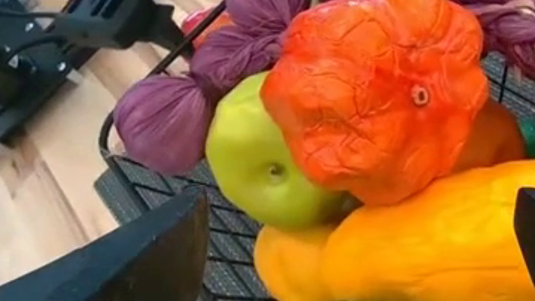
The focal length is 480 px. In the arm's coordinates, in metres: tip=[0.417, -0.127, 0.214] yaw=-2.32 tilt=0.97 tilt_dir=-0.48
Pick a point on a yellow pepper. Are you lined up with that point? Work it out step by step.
Yellow pepper: pixel (462, 240)
Going straight down, the gripper lands at: (429, 276)
Offset right in the image ≈ 0.013 m
Offset up in the image ≈ 0.009 m
Image right, in the arm's axes = (cos(yaw), sin(yaw)) = (cos(-2.32), sin(-2.32)) = (-0.681, -0.732)
Image up, in the arm's axes = (-sin(yaw), cos(yaw)) = (0.732, -0.681)
Move = offset right × image right + offset up × image up = 0.013 × (-0.681, -0.732) + 0.009 × (0.732, -0.681) = (-0.002, -0.016) m
New position = tip + move = (0.417, -0.127) + (-0.002, -0.016) = (0.415, -0.143) m
Distance to move = √((-0.002)² + (-0.016)²) = 0.016 m
Lined up (within 0.02 m)? 0.016 < 0.02, so yes
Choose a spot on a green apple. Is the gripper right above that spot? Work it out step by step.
Green apple: pixel (254, 155)
Going straight down, the gripper lands at: (429, 276)
Offset right in the image ≈ -0.065 m
Offset up in the image ≈ 0.053 m
Image right, in the arm's axes = (cos(yaw), sin(yaw)) = (cos(-2.32), sin(-2.32)) = (-0.681, -0.732)
Image up, in the arm's axes = (-sin(yaw), cos(yaw)) = (0.732, -0.681)
Move = offset right × image right + offset up × image up = -0.065 × (-0.681, -0.732) + 0.053 × (0.732, -0.681) = (0.083, 0.011) m
New position = tip + move = (0.417, -0.127) + (0.083, 0.011) = (0.500, -0.116) m
Distance to move = √(0.083² + 0.011²) = 0.084 m
Lined up (within 0.02 m)? 0.084 ≥ 0.02, so no
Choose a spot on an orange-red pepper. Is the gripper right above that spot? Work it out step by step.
Orange-red pepper: pixel (371, 96)
Going straight down, the gripper lands at: (429, 276)
Offset right in the image ≈ -0.003 m
Offset up in the image ≈ 0.043 m
Image right, in the arm's axes = (cos(yaw), sin(yaw)) = (cos(-2.32), sin(-2.32)) = (-0.681, -0.732)
Image up, in the arm's axes = (-sin(yaw), cos(yaw)) = (0.732, -0.681)
Move = offset right × image right + offset up × image up = -0.003 × (-0.681, -0.732) + 0.043 × (0.732, -0.681) = (0.034, -0.027) m
New position = tip + move = (0.417, -0.127) + (0.034, -0.027) = (0.451, -0.154) m
Distance to move = √(0.034² + (-0.027)²) = 0.043 m
Lined up (within 0.02 m)? 0.043 ≥ 0.02, so no
